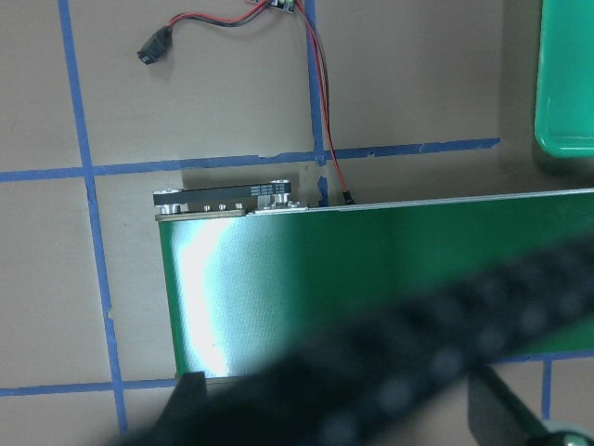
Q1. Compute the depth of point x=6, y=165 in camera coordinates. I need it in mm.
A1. 441 mm

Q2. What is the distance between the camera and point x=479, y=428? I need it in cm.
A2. 13.6 cm

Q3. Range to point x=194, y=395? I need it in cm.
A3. 13.2 cm

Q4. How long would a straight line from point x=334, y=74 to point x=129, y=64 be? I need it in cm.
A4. 20.4 cm

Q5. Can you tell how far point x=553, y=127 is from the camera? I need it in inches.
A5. 17.2 in

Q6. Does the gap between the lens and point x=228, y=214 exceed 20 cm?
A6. Yes

